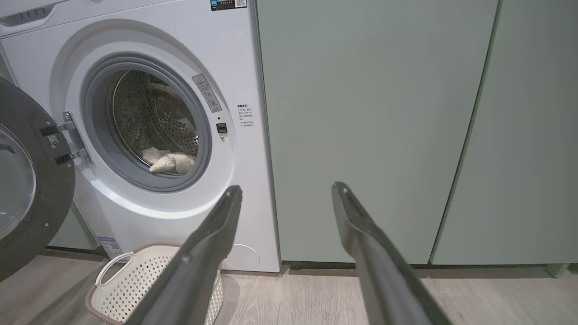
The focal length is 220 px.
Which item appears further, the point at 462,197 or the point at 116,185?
the point at 116,185

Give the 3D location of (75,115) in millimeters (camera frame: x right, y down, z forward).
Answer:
(-512, -111, 513)

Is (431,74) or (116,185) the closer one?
(431,74)

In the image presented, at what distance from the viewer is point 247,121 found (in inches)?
18.10

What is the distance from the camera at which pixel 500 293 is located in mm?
583

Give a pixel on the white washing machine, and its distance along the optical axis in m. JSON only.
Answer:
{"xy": [243, 54], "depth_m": 0.409}

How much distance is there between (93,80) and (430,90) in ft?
2.325

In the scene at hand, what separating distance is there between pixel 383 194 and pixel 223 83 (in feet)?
1.399

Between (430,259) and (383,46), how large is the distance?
0.560 meters

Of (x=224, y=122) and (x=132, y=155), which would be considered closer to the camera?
(x=224, y=122)

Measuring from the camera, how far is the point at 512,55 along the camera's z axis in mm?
376

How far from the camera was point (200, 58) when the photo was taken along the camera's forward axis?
41.6 cm

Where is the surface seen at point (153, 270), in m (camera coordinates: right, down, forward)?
(-0.398, 0.325, 0.644)

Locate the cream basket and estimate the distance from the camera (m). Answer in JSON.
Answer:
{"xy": [131, 280], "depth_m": 0.593}

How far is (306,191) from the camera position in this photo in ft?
1.712

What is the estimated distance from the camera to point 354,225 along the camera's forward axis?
79 mm

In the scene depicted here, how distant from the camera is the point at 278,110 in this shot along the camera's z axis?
447 mm

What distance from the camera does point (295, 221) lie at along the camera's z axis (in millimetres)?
564

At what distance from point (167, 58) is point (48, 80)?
29.5cm
